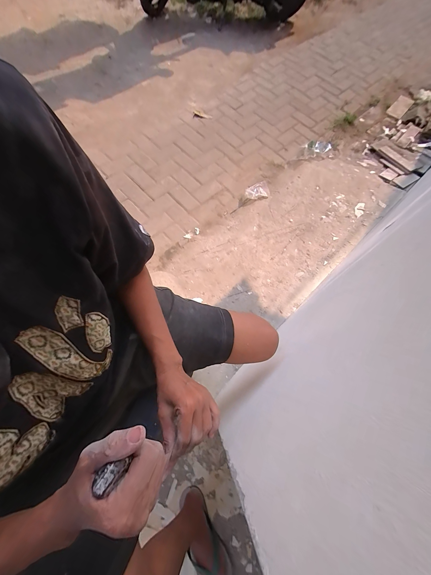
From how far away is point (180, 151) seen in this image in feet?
5.04

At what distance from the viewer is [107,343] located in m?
0.28

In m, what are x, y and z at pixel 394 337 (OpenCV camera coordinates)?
(0.850, 0.238, 1.015)

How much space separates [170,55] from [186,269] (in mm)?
2100

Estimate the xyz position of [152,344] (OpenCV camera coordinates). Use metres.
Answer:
(-0.106, 0.096, 0.362)

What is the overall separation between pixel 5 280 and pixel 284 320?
3.349 feet

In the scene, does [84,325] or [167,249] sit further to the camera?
[167,249]

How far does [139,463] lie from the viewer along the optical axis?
0.601ft

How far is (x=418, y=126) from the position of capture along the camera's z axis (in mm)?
1663

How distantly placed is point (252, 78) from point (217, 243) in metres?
1.71

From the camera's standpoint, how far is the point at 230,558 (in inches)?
26.19

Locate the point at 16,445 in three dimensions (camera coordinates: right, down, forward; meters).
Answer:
(-0.204, 0.162, 0.219)

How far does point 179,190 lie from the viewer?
1.39 metres

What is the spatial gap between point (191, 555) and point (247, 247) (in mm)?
1198

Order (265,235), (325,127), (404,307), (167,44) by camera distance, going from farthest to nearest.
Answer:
(167,44) → (325,127) → (265,235) → (404,307)

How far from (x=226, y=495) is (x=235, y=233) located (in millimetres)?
1154

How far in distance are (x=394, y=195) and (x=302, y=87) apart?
1.33 metres

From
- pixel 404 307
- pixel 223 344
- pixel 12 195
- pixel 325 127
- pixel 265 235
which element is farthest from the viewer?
pixel 325 127

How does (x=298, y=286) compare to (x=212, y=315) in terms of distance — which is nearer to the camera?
(x=212, y=315)

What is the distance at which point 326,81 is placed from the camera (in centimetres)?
180.5

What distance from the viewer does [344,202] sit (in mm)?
1375

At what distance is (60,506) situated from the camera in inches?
7.21

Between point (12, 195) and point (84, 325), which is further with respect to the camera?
point (84, 325)
